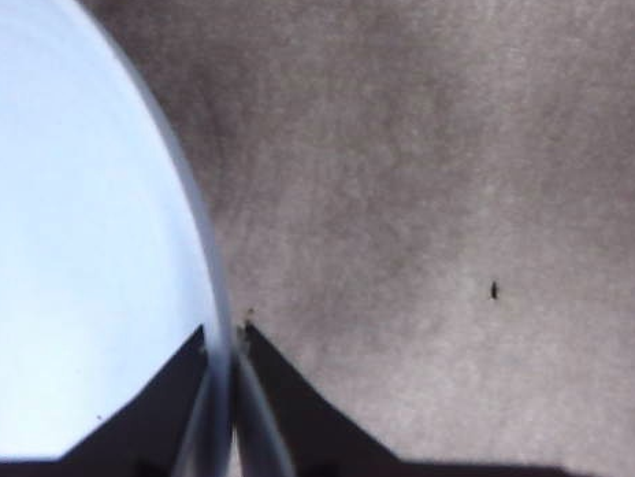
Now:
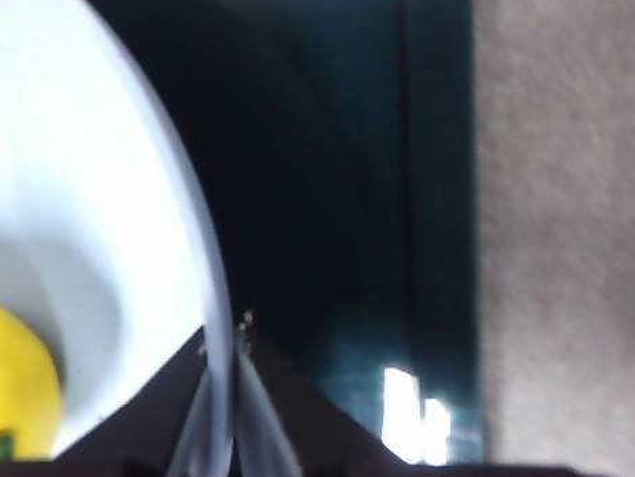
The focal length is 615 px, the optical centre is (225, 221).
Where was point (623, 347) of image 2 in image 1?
out of view
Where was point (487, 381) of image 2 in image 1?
out of view
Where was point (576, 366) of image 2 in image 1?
out of view
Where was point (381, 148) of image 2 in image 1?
out of view
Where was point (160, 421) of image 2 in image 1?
on the gripper
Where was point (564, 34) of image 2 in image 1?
out of view
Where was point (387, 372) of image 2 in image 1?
out of view
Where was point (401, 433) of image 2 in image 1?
out of view
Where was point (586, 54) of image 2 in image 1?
out of view
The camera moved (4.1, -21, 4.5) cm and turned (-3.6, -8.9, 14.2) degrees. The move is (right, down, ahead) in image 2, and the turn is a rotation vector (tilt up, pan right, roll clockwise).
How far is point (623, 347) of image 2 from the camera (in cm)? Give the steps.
In image 1: out of view, so can't triangulate
Depth by eye ≈ 11.9 cm
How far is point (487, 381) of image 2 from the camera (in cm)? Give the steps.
In image 1: out of view, so can't triangulate
Depth by eye ≈ 13.2 cm
